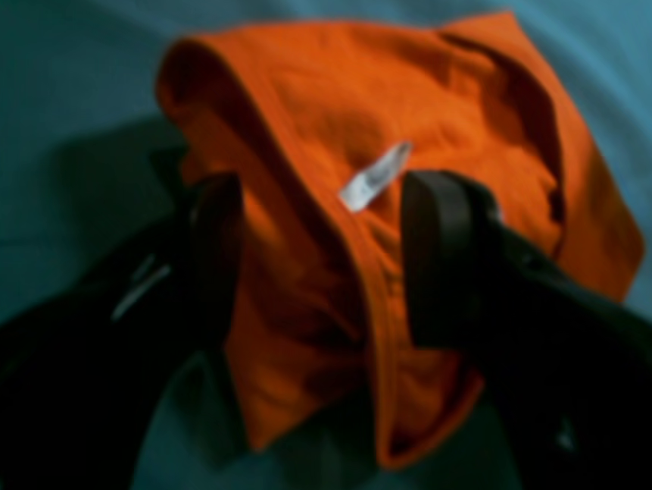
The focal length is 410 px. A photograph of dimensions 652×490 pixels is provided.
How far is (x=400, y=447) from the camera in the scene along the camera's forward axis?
0.183 meters

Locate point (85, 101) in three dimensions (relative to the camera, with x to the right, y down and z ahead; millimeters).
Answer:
(-97, -58, 168)

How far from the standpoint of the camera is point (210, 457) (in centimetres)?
16.5

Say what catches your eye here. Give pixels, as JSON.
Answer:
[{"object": "t-shirt", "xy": [388, 190]}]

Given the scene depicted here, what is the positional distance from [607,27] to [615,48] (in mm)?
16

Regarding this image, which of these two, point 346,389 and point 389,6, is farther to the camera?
point 389,6

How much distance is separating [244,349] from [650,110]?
312mm

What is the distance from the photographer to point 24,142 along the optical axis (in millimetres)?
160

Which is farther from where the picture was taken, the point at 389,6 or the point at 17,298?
the point at 389,6

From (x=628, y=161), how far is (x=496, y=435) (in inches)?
7.74

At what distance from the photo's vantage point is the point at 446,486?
0.194m

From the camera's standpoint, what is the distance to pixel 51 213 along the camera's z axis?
0.522 ft

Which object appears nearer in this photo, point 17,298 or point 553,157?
point 17,298

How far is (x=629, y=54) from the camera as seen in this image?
0.911 feet

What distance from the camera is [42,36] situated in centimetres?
16.6

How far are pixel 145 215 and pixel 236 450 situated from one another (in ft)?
0.335

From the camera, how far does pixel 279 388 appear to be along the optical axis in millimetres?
162

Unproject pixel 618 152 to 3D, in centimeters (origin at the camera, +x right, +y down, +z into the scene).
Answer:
(19.1, -6.1, 26.1)
